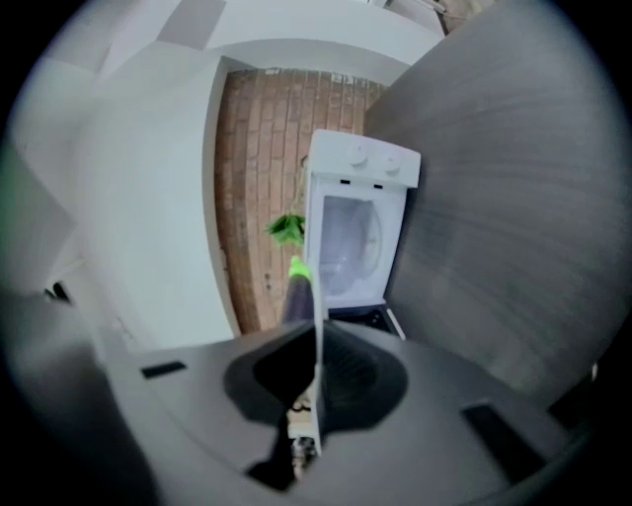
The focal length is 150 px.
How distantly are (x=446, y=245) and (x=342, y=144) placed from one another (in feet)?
0.873

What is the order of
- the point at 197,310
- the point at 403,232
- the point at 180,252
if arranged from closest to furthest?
the point at 403,232 < the point at 180,252 < the point at 197,310

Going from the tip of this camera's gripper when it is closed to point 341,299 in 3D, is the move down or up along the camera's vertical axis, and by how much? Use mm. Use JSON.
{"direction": "down", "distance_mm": 88}

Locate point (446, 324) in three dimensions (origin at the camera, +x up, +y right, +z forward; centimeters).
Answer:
(-13.7, 23.6, 20.6)

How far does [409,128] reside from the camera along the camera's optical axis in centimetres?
28.4

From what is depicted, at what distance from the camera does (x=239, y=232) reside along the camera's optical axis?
2.170ft

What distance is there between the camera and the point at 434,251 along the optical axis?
0.253 m

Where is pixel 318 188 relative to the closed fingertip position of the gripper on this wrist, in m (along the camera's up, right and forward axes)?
(0.178, 0.007, 0.182)

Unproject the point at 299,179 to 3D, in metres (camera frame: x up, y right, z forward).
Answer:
(0.307, -0.082, 0.606)

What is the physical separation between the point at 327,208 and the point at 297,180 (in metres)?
0.193

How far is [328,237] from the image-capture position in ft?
1.982

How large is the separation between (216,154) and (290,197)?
40.1cm

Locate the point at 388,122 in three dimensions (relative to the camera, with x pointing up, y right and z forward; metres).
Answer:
(0.410, 0.224, 0.363)

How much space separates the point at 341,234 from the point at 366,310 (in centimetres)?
32.3

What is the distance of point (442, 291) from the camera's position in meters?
0.227

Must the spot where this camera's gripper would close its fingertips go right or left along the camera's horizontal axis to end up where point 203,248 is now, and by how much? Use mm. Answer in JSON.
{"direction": "left", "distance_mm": 475}

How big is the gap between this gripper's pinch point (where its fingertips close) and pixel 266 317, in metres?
0.898

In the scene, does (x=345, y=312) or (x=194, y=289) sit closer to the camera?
(x=345, y=312)

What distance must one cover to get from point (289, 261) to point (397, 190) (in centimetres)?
57.1

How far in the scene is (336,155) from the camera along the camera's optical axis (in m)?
0.242

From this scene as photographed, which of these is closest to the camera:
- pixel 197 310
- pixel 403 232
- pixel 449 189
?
pixel 449 189

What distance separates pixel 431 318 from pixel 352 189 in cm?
31.7

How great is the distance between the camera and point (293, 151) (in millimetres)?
562

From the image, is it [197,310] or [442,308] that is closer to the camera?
[442,308]

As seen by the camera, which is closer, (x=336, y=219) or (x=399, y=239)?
(x=399, y=239)

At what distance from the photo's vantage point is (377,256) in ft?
1.283

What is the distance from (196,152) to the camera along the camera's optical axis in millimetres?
405
